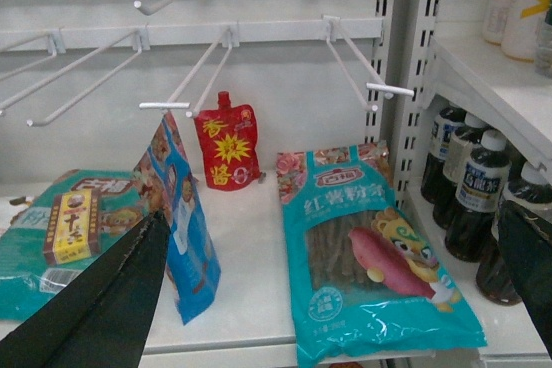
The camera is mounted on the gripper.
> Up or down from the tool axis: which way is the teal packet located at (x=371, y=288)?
Go down.
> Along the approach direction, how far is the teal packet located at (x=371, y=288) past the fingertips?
I'd say 0.231 m.
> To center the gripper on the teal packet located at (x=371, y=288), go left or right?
Right!
